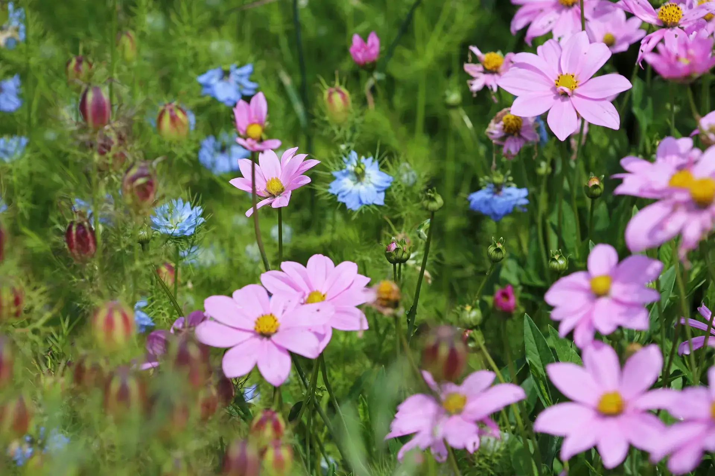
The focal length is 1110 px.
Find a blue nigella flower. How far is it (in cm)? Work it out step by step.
Pixel: (359, 182)
Edges: (330, 183), (392, 181)
Size in pixels = √((392 − 330)² + (183 − 181)²) = 62 px
Physical size ≈ 3.9 cm
Depth = focal length × physical size / size in pixels = 1110 × 3.9 / 62 = 69.8 cm
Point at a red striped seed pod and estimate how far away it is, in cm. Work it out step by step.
Pixel: (113, 325)
Edges: (109, 350), (116, 301)
Size in pixels = √((116 − 109)² + (350 − 301)²) = 49 px
Physical size ≈ 2.0 cm
Depth = focal length × physical size / size in pixels = 1110 × 2.0 / 49 = 45.3 cm
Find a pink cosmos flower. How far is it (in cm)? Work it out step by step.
Pixel: (453, 414)
Edges: (386, 439), (520, 387)
Size in pixels = √((520 − 386)² + (439 − 387)²) = 144 px
Physical size ≈ 6.0 cm
Depth = focal length × physical size / size in pixels = 1110 × 6.0 / 144 = 46.2 cm
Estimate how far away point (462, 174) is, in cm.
93.8
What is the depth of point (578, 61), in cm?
58.7
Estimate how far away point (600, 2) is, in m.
0.695
